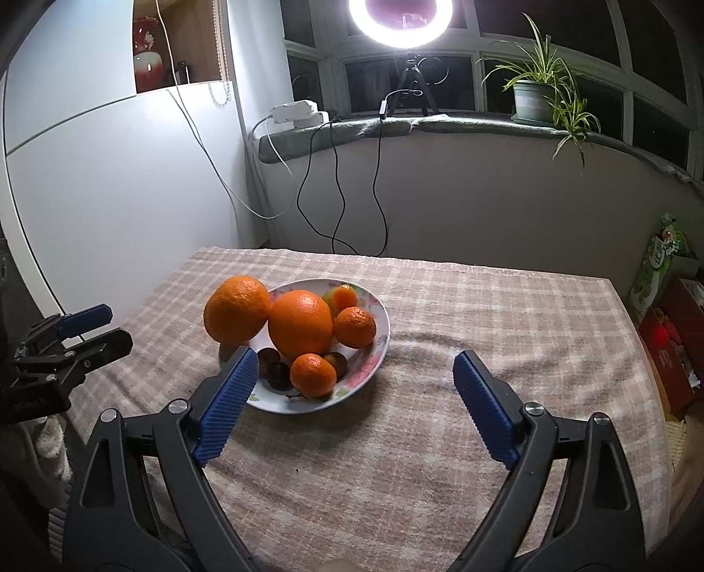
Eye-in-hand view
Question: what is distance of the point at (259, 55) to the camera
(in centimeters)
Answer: Estimated at 59.8 cm.

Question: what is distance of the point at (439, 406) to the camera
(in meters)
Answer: Depth: 0.208 m.

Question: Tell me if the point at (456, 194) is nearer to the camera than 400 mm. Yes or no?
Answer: No.

